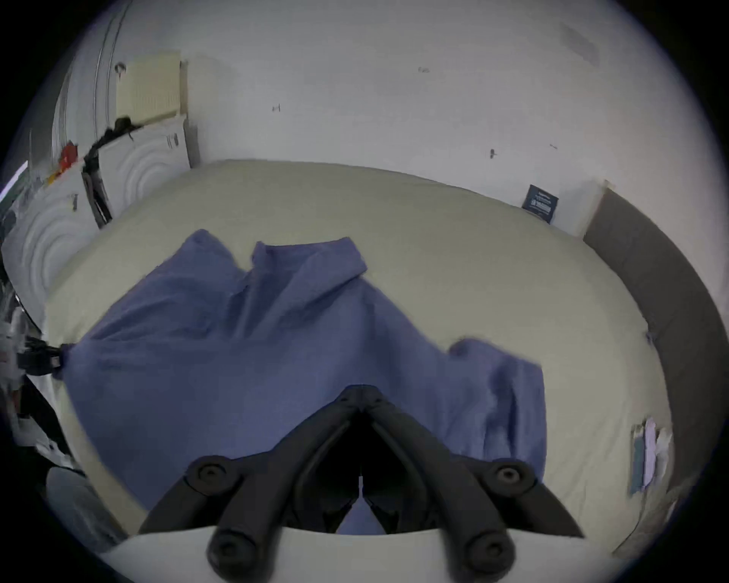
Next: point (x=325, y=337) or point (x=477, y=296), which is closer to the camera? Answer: point (x=325, y=337)
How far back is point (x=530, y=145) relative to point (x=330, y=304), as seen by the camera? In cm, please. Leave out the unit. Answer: 32.1
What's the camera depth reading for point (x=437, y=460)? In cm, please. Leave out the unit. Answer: 5.1
